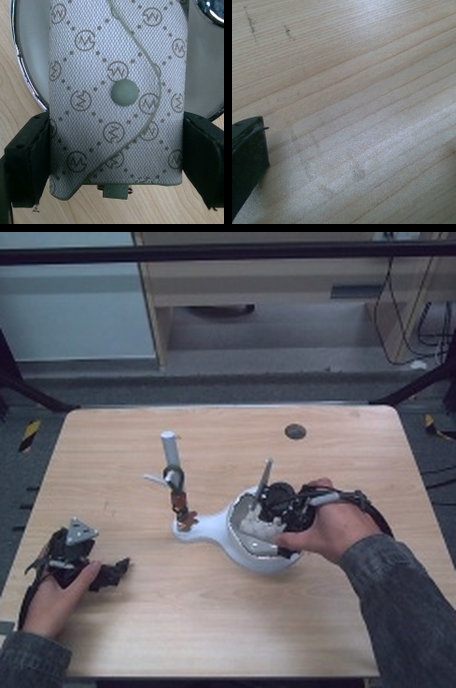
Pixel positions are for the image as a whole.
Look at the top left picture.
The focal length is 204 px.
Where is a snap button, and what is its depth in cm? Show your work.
Pixel: (117, 93)
Opposite edges: (110, 92), (138, 92)
Size in the image = 138 − 110 = 28 px
Real size ≈ 1.0 cm
Depth = focal length × real size / size in the image = 204 × 1.0 / 28 = 7.3 cm
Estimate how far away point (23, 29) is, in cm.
11.1
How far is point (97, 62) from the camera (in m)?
0.076
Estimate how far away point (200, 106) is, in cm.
12.2
